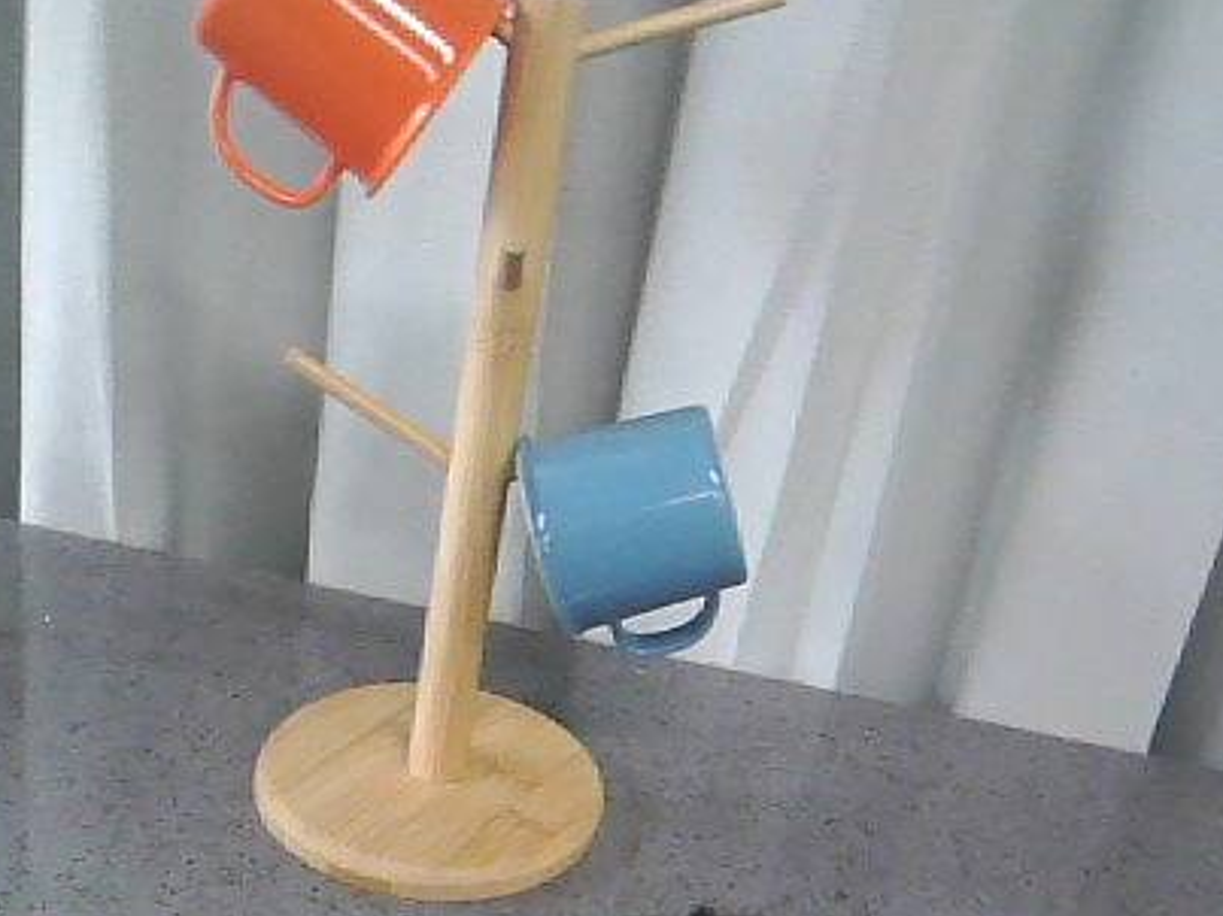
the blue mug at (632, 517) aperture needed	68 millimetres
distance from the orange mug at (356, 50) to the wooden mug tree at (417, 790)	256 millimetres
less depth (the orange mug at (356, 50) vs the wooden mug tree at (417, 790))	the orange mug
